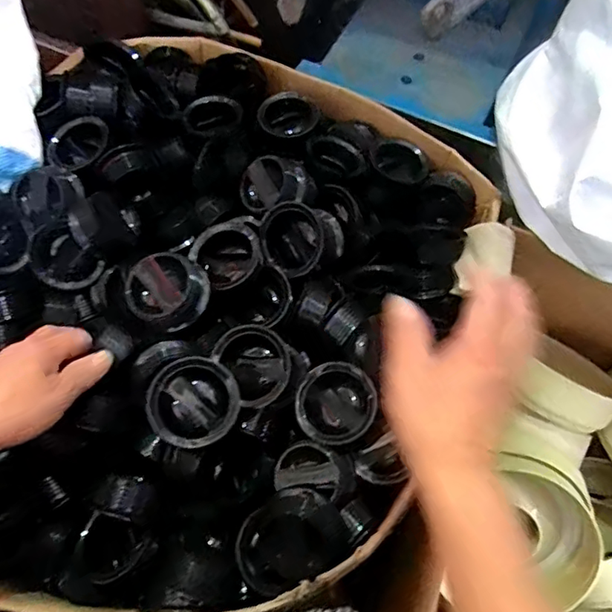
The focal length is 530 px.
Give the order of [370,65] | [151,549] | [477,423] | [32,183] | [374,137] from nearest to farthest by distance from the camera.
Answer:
[477,423] → [151,549] → [32,183] → [374,137] → [370,65]

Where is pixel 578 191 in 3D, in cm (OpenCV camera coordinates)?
(22.3, -9.3, 43.4)

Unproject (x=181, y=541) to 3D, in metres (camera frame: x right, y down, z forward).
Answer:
(-0.103, 0.195, 0.440)

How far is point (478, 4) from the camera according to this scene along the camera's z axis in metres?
0.64

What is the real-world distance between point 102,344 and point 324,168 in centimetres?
30.5

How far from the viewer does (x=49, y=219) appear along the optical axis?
0.53 m

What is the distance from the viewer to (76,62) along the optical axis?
623mm

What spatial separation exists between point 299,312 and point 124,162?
26.4cm

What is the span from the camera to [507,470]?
1.605 ft

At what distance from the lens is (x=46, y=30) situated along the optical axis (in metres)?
0.82

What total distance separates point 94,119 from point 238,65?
17.7 centimetres

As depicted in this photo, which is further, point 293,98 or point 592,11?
point 293,98

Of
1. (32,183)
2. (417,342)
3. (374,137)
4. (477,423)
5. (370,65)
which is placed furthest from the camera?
(370,65)

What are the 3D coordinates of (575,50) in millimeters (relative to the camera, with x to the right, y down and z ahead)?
(228, -216, 448)

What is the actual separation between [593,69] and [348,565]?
17.20 inches

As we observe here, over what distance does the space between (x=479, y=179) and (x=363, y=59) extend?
10.63 inches

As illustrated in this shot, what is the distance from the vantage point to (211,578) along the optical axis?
42.9 cm

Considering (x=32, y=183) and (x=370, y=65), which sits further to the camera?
(x=370, y=65)

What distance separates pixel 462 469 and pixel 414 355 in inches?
2.81

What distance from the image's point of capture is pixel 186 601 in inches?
16.01

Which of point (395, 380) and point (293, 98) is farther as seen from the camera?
point (293, 98)

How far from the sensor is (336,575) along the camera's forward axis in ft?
1.33

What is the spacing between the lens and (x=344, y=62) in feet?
2.36
